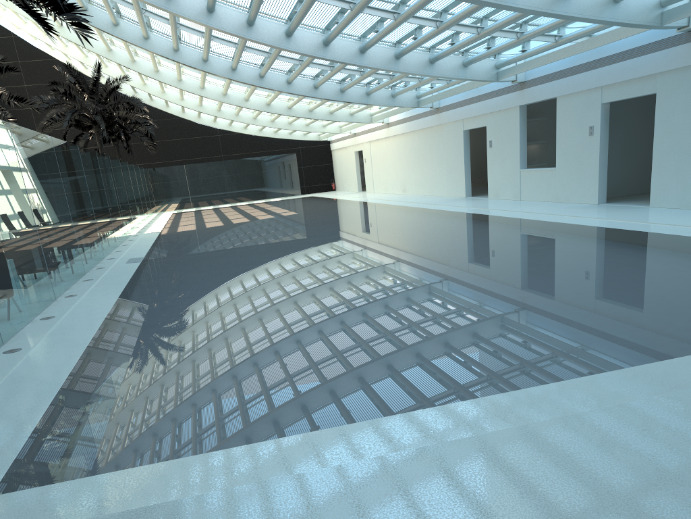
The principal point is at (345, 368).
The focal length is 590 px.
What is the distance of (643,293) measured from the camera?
20.1 ft

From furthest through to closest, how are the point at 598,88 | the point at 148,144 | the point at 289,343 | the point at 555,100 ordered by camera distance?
the point at 148,144, the point at 555,100, the point at 598,88, the point at 289,343

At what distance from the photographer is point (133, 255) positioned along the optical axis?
48.5ft

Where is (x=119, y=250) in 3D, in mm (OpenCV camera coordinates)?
(-6227, -3271, 16229)

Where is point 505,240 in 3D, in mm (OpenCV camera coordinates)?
(2878, -2309, 10611)

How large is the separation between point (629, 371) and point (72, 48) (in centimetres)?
3302

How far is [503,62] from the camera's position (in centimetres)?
1558

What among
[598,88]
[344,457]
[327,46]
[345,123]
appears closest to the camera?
[344,457]

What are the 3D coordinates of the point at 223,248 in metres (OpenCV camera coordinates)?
(-2.99, -2.95, 14.37)

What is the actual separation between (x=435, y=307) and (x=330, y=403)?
8.89 feet

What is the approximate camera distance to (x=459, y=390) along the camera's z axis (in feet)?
13.6

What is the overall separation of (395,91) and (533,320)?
18041 millimetres

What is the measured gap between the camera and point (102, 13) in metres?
18.6

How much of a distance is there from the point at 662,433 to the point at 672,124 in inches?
437

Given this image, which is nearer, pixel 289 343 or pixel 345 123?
pixel 289 343

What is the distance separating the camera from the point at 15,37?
3351 cm

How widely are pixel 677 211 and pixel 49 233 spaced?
11.6 metres

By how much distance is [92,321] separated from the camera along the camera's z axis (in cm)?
772

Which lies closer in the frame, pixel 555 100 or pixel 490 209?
pixel 490 209

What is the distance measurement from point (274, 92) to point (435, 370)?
21978 millimetres

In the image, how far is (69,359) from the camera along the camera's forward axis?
603 centimetres

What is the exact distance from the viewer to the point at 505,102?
17435 mm

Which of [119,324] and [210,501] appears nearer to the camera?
[210,501]
